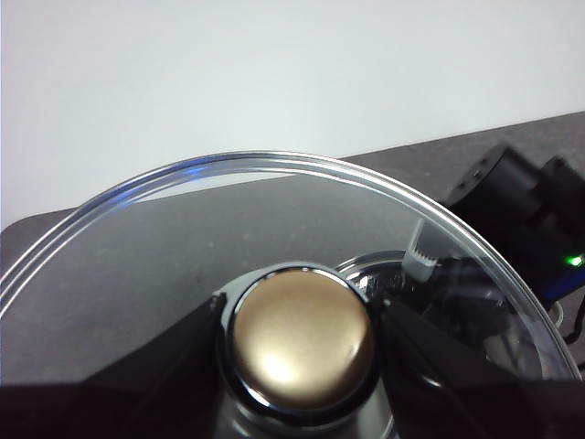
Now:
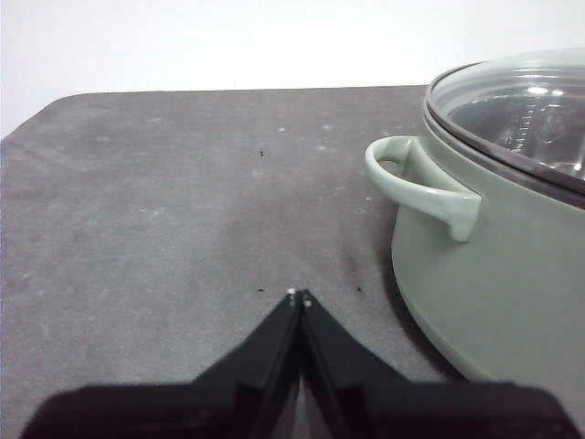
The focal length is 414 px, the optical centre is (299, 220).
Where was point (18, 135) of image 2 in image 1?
out of view
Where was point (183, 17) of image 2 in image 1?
[108, 148]
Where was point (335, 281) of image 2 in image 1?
hidden
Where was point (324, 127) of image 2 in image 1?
[245, 238]
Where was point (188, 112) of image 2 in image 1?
[129, 234]
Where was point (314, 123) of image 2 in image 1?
[236, 233]
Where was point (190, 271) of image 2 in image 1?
hidden
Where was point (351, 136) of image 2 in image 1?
[266, 248]
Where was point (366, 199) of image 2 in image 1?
hidden
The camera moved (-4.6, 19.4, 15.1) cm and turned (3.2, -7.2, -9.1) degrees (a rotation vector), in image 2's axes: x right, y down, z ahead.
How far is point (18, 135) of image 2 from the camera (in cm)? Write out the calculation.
In image 1: out of view, so can't triangulate
Estimated depth ≈ 56.8 cm
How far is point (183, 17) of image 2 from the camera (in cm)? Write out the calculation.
In image 1: (108, 148)
Lens distortion: small
Corrected for the turn = (108, 148) rotated by (-3.2, 7.2, 9.1) degrees = (180, 151)
Shift in y = 151 - 17 = 134 px
Pixels from centre = 151 - 220 = -69 px
Depth = (focal length * move down - pixels from centre * move ahead) / shift = (414 * 19.4 - (-69) * 15.1) / 134 = (8031.6 - (-1041.9)) / 134 = 9073.5 / 134 = 67.7 cm
